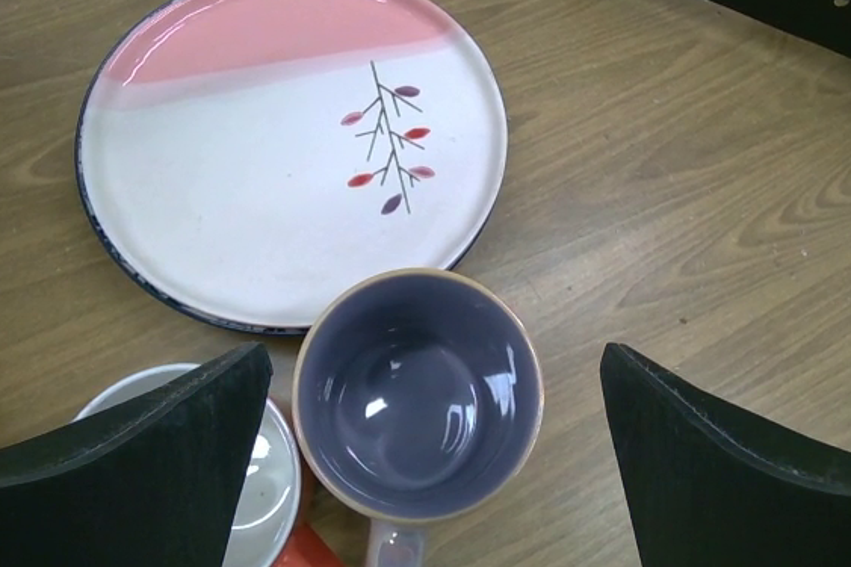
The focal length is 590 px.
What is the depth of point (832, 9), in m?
0.357
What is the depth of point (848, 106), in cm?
40.2
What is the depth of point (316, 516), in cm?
28.8
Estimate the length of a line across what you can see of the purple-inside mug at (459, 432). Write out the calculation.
Physical span: about 7.6 cm
Endpoints: (319, 477), (541, 406)
Span in pixels = sqrt((541 - 319)^2 + (477 - 406)^2) = 233 px
